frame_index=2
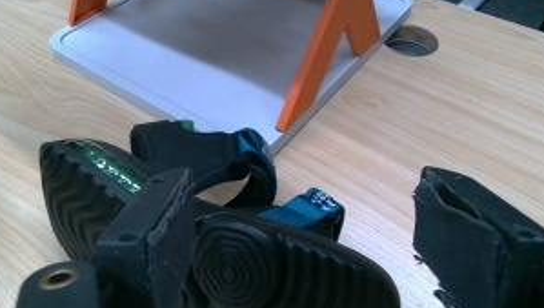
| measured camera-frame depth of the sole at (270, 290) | 4.4 inches. |
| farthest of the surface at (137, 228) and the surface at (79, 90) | The surface at (79, 90). |
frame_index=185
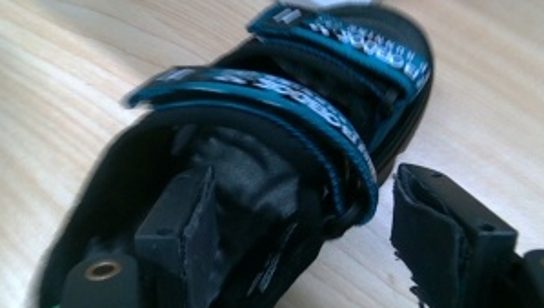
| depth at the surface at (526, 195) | 7.1 inches. |
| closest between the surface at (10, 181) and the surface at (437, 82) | The surface at (10, 181). |
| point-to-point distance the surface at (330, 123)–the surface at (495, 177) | 5.0 inches. |
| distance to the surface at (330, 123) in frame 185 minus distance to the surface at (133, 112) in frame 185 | -3.7 inches. |
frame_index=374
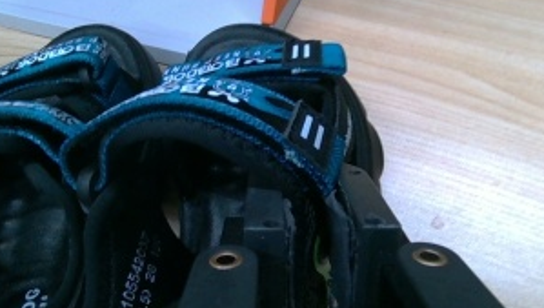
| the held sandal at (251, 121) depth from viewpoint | 3.5 inches. |
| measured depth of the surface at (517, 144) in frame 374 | 7.0 inches. |
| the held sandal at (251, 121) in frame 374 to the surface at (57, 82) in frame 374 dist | 2.9 inches. |
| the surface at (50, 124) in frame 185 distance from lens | 7.2 inches. |
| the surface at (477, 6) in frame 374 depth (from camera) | 8.9 inches. |
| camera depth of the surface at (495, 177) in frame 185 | 7.2 inches. |
